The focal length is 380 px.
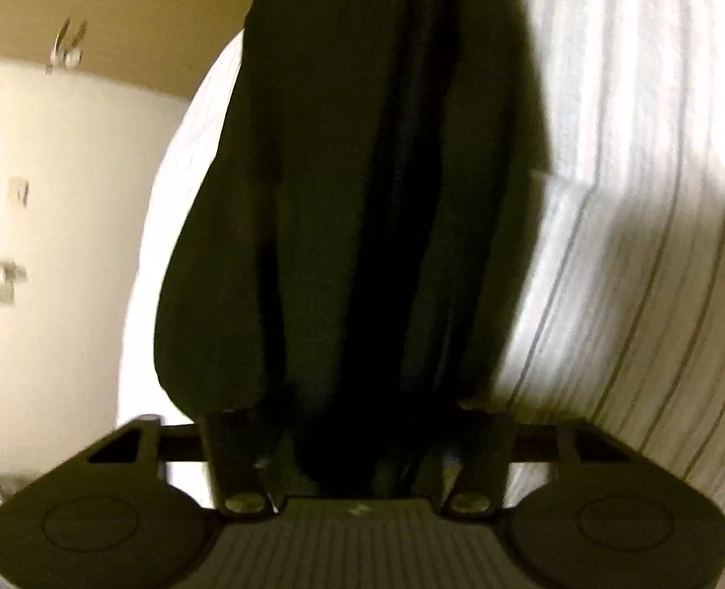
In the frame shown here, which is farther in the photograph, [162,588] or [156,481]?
[156,481]

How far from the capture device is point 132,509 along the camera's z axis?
0.050 meters

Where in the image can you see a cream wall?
[48,230]

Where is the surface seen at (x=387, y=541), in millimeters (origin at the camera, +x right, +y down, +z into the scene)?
(4, 37, 49)

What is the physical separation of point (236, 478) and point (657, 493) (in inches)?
3.28

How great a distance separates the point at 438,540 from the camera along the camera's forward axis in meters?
0.049

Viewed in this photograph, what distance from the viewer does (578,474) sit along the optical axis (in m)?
0.060

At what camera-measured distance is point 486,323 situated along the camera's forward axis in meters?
0.115

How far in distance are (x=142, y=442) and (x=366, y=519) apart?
0.185 ft

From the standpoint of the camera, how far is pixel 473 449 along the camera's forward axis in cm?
7.8

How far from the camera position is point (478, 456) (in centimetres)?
7.5

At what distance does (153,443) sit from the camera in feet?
0.244

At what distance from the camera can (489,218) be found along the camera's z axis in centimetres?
11.3

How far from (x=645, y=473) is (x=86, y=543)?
104mm

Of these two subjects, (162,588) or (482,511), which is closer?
(162,588)

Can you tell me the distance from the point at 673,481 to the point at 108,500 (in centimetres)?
11.0

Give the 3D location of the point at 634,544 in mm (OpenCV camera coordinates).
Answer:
(44, 39, 40)

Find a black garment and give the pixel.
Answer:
[346, 220]
